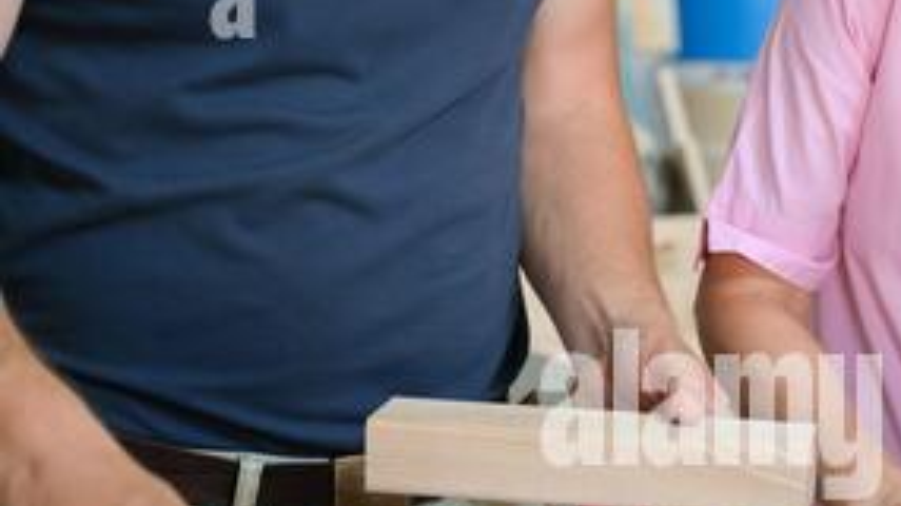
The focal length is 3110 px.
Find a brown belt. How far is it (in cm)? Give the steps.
Position in the image: (273, 491)
Edges: (124, 447), (415, 504)
Apparent size = √((415 - 124)² + (504 - 447)²) = 297 px
Physical size ≈ 16.8 cm
Depth = focal length × physical size / apparent size = 3110 × 16.8 / 297 = 175.9 cm
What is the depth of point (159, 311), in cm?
173.4
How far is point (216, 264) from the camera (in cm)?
172.6
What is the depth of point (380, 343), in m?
1.79
